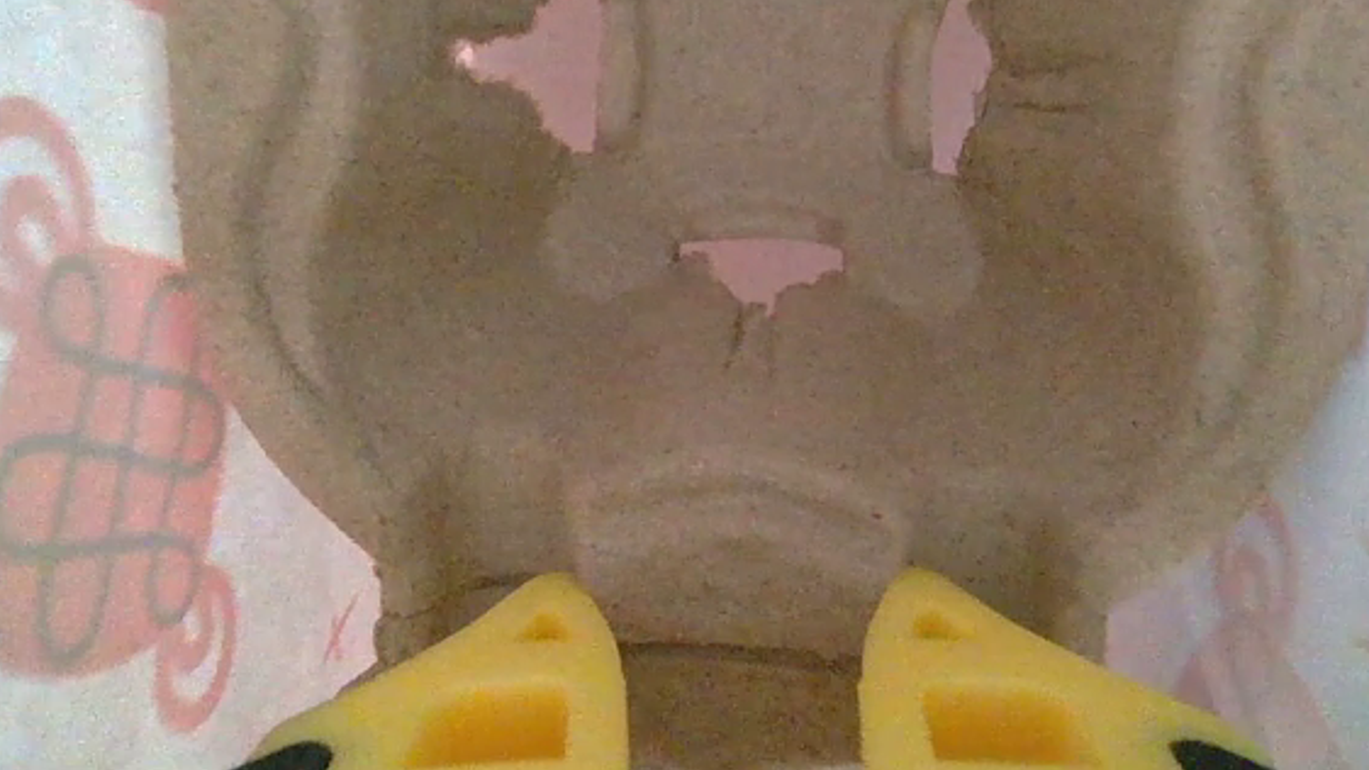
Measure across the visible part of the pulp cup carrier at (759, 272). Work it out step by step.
Real size: about 10.4 cm
Edges: (193, 272), (1367, 272)
Size in the image = 1367 - 193 = 1174 px
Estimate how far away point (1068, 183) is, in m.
0.10
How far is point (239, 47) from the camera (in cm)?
8.4
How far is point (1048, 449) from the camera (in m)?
0.10
